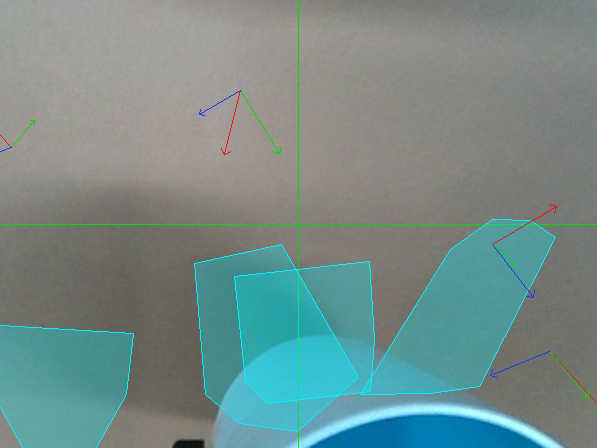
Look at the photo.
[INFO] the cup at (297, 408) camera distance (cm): 13.2
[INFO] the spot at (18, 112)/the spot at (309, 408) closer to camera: spot at (309, 408)
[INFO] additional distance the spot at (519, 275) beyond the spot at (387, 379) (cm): 5.6
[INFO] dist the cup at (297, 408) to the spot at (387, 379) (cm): 2.7
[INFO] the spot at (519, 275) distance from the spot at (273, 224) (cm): 7.6
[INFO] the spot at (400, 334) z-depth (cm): 21.4
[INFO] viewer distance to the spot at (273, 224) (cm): 19.4
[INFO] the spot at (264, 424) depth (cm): 13.3
